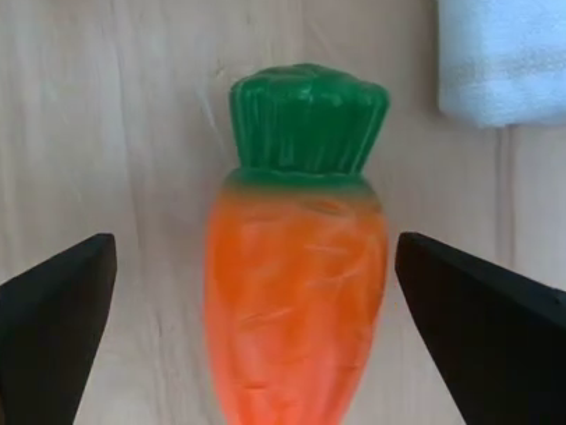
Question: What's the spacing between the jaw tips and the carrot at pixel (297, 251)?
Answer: 27 millimeters

